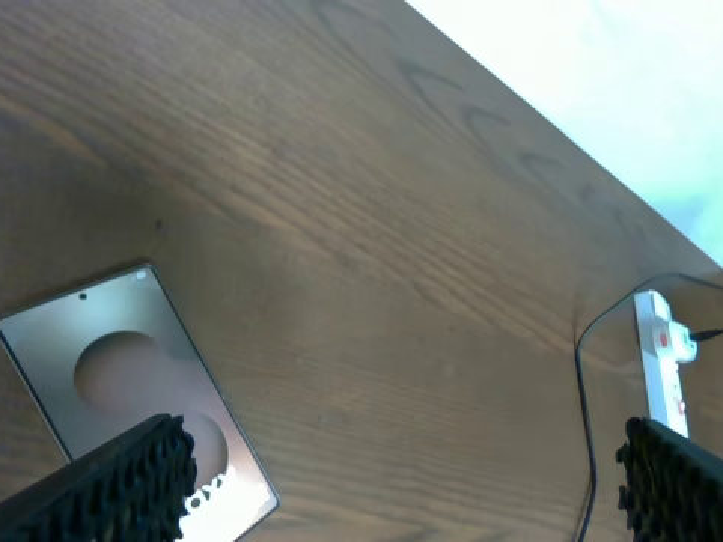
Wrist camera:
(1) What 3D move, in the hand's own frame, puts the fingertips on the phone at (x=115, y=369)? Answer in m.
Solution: left 0.160; down 0.087; forward 0.137
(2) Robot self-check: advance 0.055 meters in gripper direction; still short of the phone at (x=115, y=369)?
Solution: Yes.
